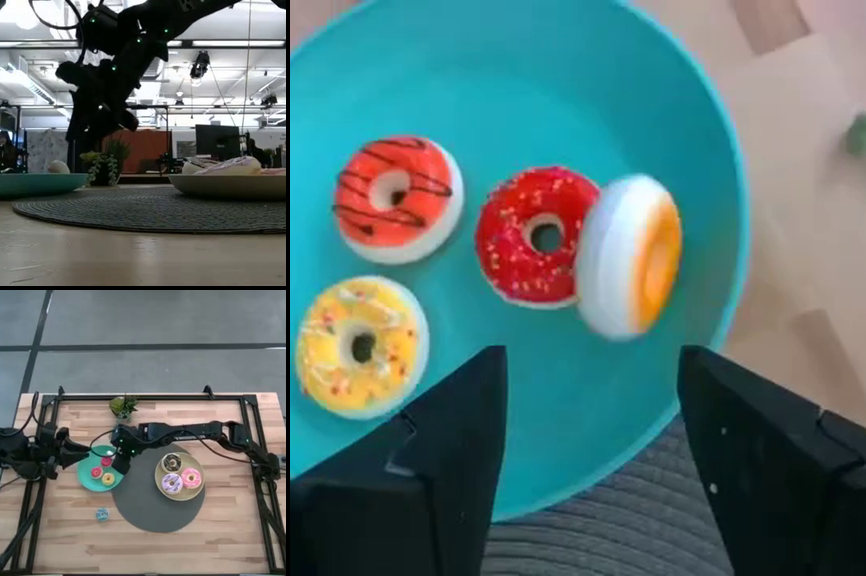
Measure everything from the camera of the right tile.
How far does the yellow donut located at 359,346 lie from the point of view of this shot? around 0.186 m
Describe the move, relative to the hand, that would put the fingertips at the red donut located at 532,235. left by 0.018 m, up by 0.008 m, forward by 0.079 m
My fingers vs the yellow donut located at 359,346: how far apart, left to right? left by 0.080 m
